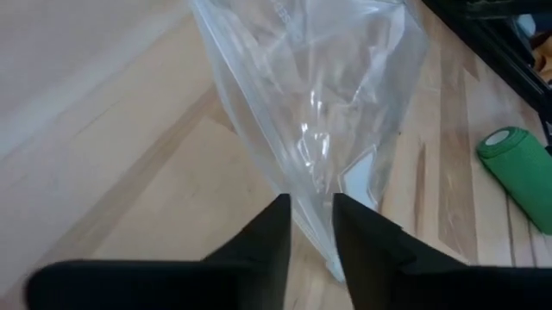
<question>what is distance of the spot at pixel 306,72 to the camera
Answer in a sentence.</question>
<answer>The spot at pixel 306,72 sits 195 millimetres from the camera.</answer>
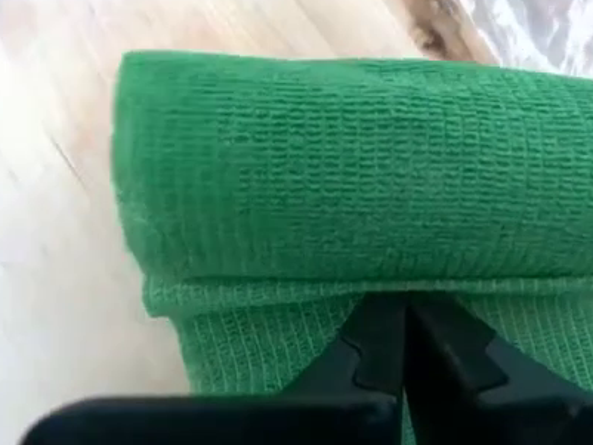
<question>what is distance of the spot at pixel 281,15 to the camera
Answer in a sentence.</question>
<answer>The spot at pixel 281,15 sits 125 millimetres from the camera.</answer>
